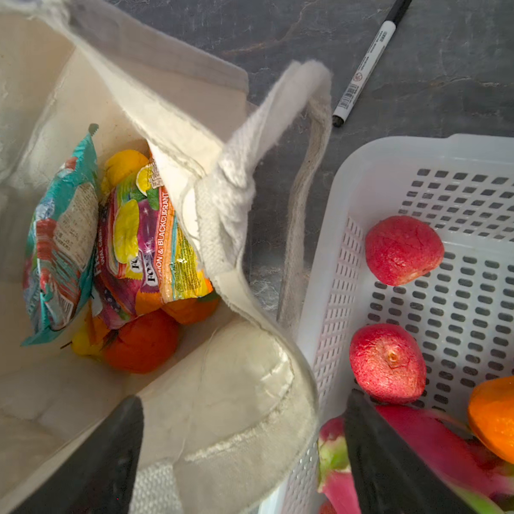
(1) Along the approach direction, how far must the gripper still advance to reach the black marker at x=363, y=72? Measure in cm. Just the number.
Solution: 26.6
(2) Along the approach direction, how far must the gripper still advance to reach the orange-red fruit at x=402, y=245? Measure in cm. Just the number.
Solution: 13.2
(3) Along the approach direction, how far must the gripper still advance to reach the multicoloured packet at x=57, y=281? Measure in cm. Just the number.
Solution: 10.6
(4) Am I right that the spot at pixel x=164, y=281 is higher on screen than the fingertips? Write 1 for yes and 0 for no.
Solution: 1
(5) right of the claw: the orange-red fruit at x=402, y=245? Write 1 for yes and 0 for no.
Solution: 1
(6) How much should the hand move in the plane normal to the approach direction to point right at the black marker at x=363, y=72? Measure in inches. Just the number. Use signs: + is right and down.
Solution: (4.8, -4.1)
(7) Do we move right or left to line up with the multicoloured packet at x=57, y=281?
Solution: left
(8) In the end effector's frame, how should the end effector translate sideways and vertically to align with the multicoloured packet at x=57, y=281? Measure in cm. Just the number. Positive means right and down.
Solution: (-12.5, 2.1)
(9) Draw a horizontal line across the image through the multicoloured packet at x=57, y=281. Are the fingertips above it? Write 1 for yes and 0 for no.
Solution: 0
